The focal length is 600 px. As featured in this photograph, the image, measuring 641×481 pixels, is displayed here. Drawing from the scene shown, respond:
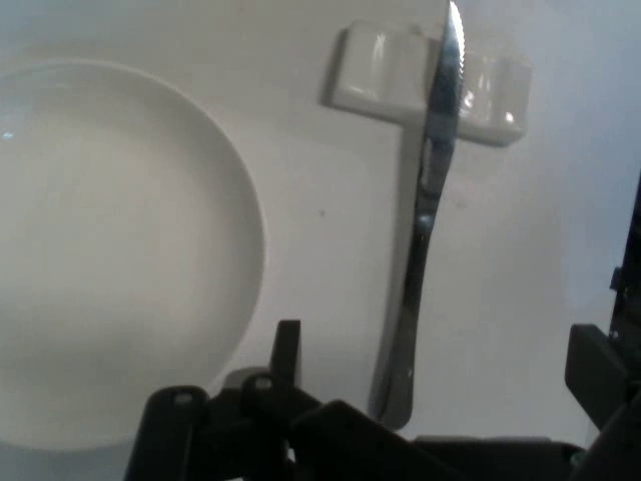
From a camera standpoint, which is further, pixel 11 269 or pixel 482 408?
pixel 482 408

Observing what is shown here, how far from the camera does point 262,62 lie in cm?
31.2

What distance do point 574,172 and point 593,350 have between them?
19.6cm

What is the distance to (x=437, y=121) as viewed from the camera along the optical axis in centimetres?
30.5

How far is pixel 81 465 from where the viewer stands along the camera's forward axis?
0.977 ft

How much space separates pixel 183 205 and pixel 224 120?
0.159 feet

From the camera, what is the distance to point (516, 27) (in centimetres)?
32.5

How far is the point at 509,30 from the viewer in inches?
12.79

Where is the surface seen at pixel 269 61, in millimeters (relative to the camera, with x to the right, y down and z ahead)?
(-26, -92, 312)

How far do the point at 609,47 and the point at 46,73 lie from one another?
0.940 ft

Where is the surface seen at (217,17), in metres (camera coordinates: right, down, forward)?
(-0.052, -0.113, 0.310)

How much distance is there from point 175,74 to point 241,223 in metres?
0.084

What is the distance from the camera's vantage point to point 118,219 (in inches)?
11.69

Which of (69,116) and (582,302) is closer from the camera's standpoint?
(69,116)

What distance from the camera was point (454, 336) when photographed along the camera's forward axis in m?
0.317

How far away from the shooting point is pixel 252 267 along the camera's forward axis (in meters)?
0.289

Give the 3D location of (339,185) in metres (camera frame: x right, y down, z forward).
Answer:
(0.009, -0.028, 0.313)

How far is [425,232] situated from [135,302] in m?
0.149

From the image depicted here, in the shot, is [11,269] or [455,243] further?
[455,243]

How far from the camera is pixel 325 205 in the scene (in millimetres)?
312

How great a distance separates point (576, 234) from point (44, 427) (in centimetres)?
27.8
